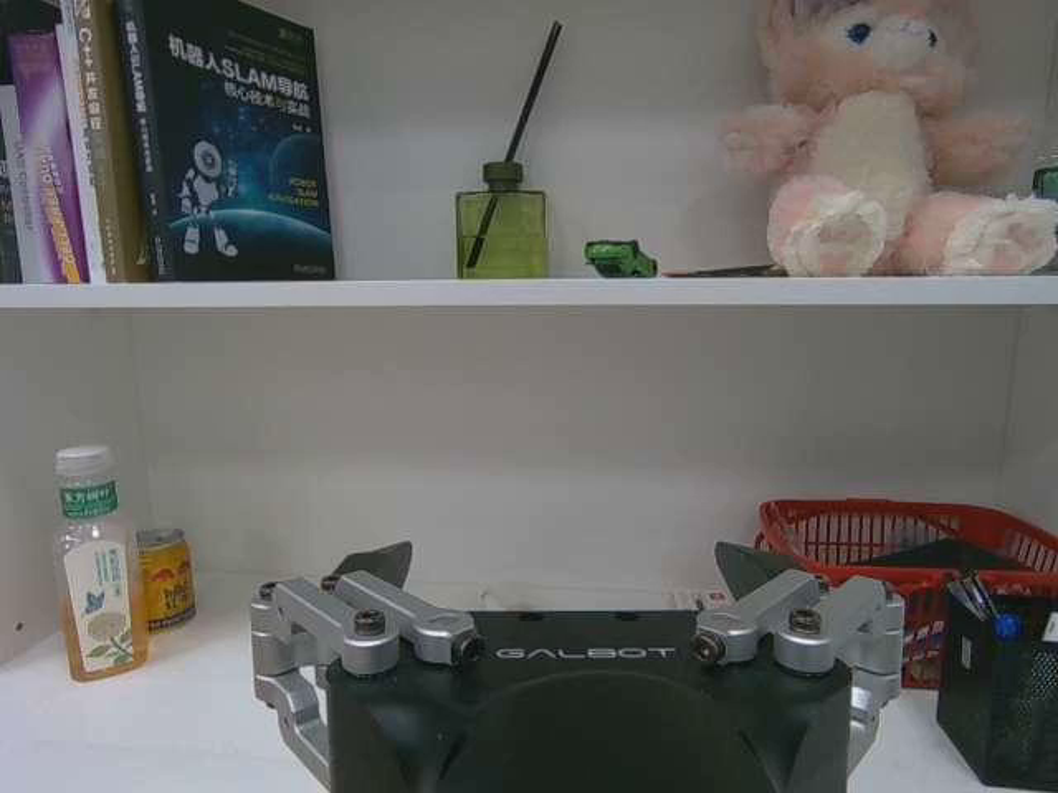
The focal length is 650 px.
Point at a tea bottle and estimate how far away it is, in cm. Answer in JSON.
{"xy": [93, 564], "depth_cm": 55.2}
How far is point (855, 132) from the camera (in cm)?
52.8
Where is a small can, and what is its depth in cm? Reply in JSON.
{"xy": [162, 579], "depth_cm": 64.2}
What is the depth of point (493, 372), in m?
0.712
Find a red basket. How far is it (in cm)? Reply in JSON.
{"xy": [893, 536], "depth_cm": 68.2}
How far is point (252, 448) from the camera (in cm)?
76.1
